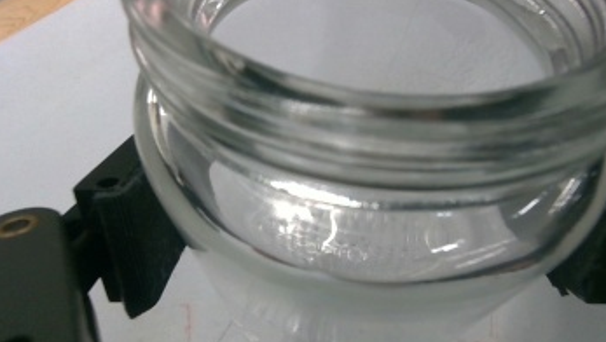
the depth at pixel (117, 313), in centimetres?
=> It's about 19.2 cm away.
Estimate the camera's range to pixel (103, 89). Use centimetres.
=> It's about 29.1 cm away.
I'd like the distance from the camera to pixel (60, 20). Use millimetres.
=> About 346 mm.
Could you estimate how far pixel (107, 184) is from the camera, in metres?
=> 0.079 m, roughly.
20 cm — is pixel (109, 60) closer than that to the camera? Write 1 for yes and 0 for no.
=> 0
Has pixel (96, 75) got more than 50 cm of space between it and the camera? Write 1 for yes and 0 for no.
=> 0
